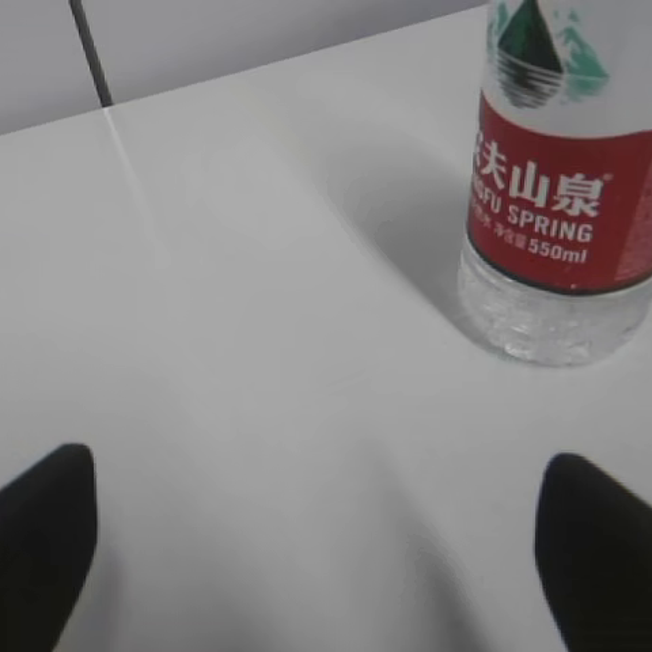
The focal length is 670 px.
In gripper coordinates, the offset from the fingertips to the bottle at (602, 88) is 6 cm to the right, 6 cm up and 6 cm forward.
